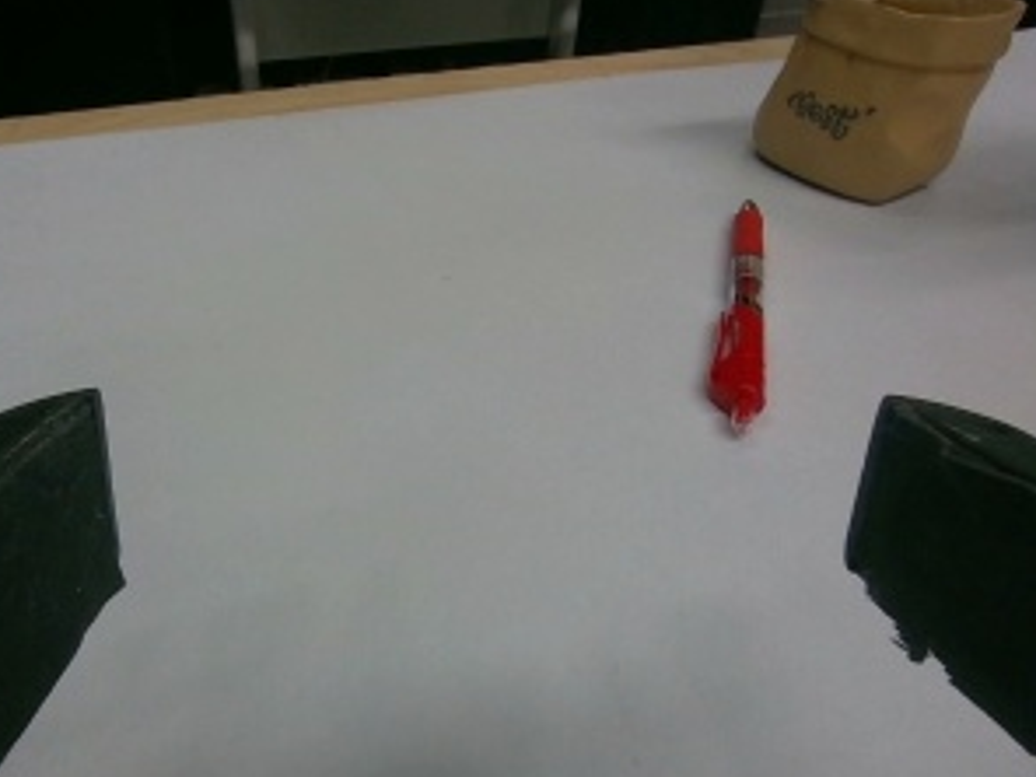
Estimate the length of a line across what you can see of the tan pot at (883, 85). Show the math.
Physical span: about 7.6 cm
Edges: (798, 38), (966, 117)
Apparent span = sqrt((966 - 798)^2 + (117 - 38)^2) = 186 px
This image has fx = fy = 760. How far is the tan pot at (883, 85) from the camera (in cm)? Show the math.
Depth = focal length * physical span / apparent span = 760 * 7.6 / 186 = 31.1 cm
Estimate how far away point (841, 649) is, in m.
0.169
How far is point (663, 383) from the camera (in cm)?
23.9
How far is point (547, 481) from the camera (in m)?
0.207
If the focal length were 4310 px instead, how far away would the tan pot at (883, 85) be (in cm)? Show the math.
Depth = focal length * physical span / apparent span = 4310 * 7.6 / 186 = 176.1 cm
